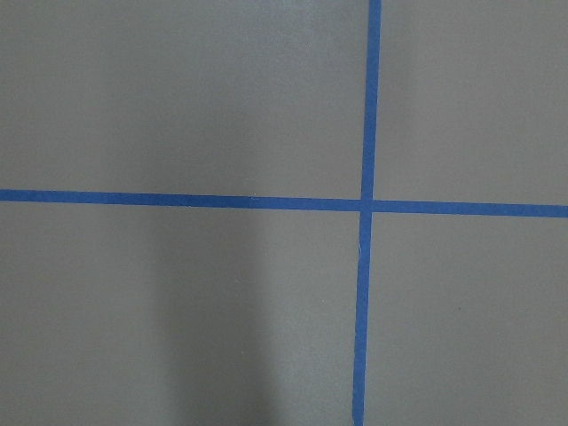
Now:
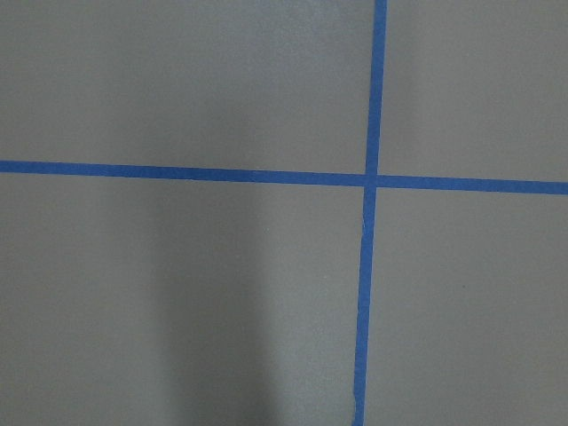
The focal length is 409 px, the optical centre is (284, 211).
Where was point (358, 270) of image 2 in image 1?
[356, 293]
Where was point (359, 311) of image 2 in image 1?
[357, 334]
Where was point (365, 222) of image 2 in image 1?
[361, 246]
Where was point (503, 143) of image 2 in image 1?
[497, 167]
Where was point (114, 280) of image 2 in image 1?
[115, 305]
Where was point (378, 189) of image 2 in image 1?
[374, 214]
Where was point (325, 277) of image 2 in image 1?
[322, 300]
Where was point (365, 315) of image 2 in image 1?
[362, 338]
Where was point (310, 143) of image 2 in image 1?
[306, 169]
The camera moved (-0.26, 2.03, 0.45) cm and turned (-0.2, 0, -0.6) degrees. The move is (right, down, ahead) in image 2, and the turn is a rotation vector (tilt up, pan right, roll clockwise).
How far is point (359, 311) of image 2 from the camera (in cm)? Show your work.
Same point in image 1: (357, 334)
Lens distortion: small
Corrected for the turn = (357, 334) rotated by (0.2, 0, 0.6) degrees = (356, 333)
Disparity in y = 333 - 311 = 22 px
Pixels from centre = 333 - 211 = 122 px
Depth = (focal length * move down - pixels from centre * move ahead) / disparity = (409 * 2.03 - 122 * 0.45) / 22 = (830.27 - 54.9) / 22 = 775.37 / 22 = 35.2 cm
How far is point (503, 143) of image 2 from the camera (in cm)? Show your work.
Same point in image 1: (497, 167)
Lens distortion: small
Corrected for the turn = (497, 167) rotated by (0.2, 0, 0.6) degrees = (498, 168)
Disparity in y = 168 - 143 = 25 px
Pixels from centre = 168 - 211 = -43 px
Depth = (focal length * move down - pixels from centre * move ahead) / disparity = (409 * 2.03 - (-43) * 0.45) / 25 = (830.27 - (-19.35)) / 25 = 849.62 / 25 = 34.0 cm
